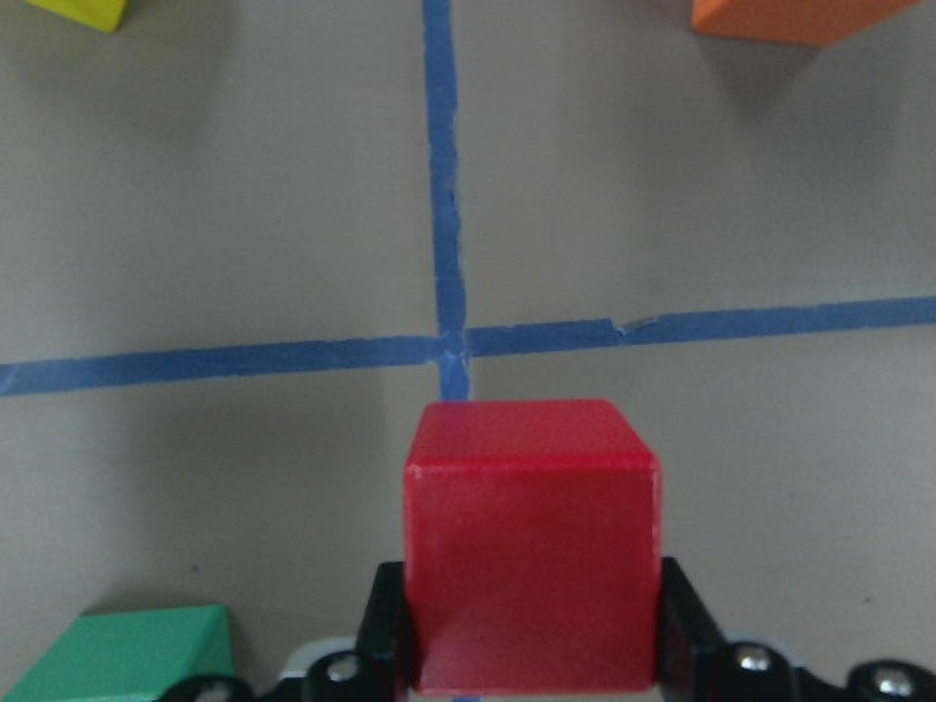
How far would the fingers have to move in a straight line to touch the green cube seen at 111,657?
A) 215 mm
B) 121 mm
C) 380 mm
D) 673 mm
B) 121 mm
